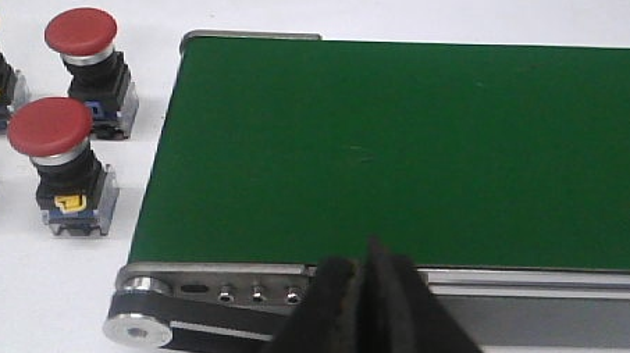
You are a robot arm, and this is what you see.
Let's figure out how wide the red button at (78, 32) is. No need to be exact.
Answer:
37 mm
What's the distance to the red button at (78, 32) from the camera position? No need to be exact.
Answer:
377 mm
